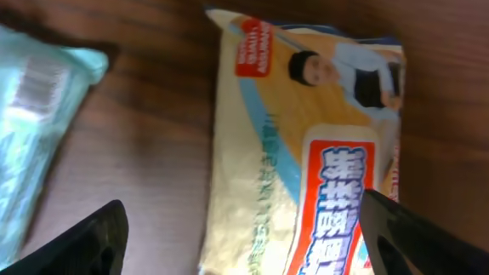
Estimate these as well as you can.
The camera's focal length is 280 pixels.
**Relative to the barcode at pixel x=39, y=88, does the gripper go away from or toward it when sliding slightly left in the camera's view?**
toward

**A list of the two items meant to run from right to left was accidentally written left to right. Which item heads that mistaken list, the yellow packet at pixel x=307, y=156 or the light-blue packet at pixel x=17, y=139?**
the light-blue packet

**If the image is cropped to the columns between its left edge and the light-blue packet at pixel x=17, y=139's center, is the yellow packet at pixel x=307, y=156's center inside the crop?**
no

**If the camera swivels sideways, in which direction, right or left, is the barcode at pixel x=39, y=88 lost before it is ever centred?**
right

